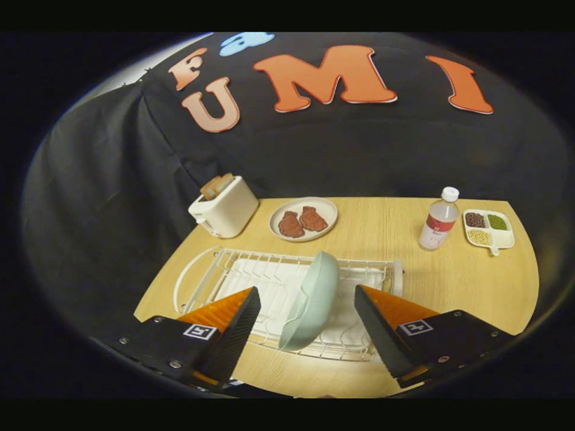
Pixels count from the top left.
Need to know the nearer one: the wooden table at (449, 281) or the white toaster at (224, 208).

wooden table

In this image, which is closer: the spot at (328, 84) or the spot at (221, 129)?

spot at (328, 84)

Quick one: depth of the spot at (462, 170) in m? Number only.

0.377

